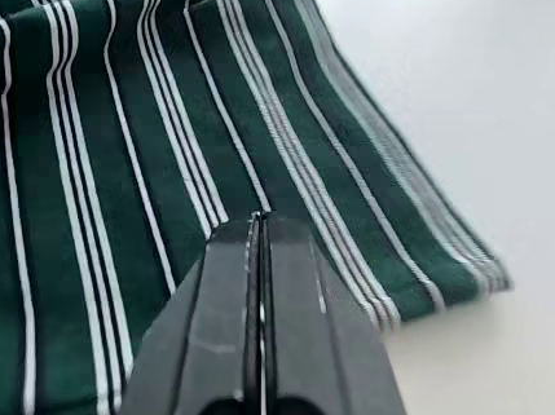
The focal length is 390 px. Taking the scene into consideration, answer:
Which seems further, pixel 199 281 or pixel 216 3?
pixel 216 3

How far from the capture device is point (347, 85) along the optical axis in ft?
0.62

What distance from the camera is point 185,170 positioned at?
0.15 meters

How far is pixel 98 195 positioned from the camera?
14.1 centimetres

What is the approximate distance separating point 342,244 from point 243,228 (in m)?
0.07

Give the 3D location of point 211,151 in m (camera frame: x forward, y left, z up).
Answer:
(0.159, 0.027, 0.023)

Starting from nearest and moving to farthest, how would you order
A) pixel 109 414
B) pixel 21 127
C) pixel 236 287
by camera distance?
1. pixel 236 287
2. pixel 109 414
3. pixel 21 127

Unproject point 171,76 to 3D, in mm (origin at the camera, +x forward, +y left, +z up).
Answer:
(173, 47, 58)

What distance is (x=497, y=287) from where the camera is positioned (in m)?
0.15

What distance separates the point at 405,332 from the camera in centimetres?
13.1

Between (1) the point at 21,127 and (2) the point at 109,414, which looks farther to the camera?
(1) the point at 21,127

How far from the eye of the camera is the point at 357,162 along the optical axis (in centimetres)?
16.8

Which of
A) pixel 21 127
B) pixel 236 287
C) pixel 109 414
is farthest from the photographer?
pixel 21 127

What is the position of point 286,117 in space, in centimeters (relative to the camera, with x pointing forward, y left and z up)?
(17.6, -0.4, 4.0)

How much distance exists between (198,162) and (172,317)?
10.1 centimetres

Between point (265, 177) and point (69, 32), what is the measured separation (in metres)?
0.10

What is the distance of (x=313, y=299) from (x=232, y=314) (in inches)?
0.54

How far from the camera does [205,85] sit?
0.17 meters

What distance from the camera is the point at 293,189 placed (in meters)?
0.16

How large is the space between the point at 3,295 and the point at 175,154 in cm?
7.6

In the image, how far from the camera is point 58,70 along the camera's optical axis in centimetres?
15.8

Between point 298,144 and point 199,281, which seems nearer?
point 199,281

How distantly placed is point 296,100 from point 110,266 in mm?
109
